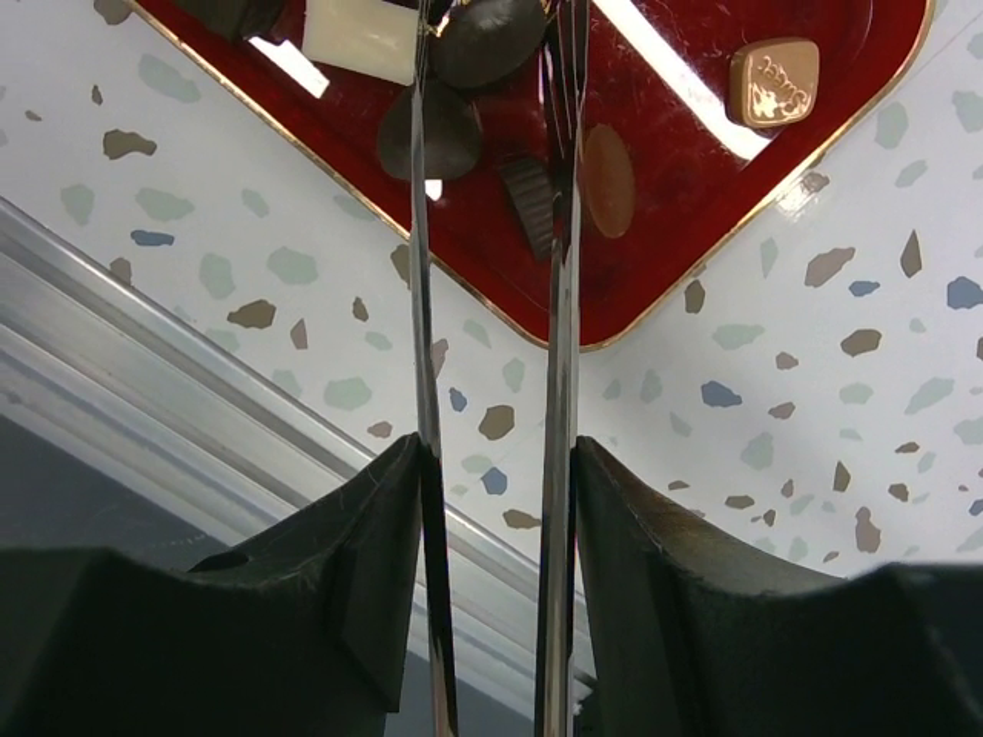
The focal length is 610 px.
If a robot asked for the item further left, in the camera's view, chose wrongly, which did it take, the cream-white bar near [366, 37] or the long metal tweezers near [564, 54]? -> the long metal tweezers
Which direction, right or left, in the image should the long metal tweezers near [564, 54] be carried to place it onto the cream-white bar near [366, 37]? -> left
